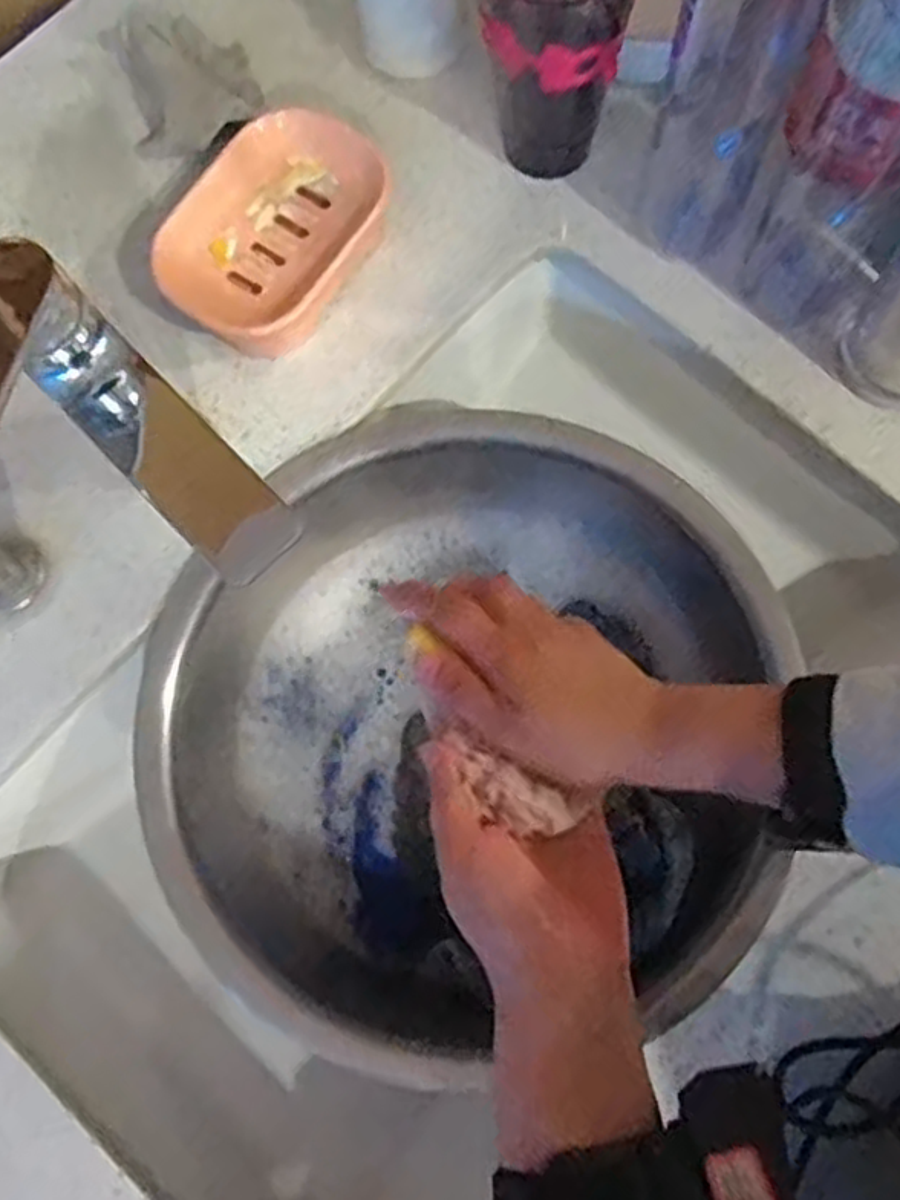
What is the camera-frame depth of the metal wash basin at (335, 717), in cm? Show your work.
Edges: (451, 402), (451, 1090)
True size across the line of sight ≈ 40.2 cm
Size in the image = 1090 - 402 = 688 px
Focal length ≈ 920 px
Depth = focal length × true size / size in the image = 920 × 40.2 / 688 = 53.8 cm
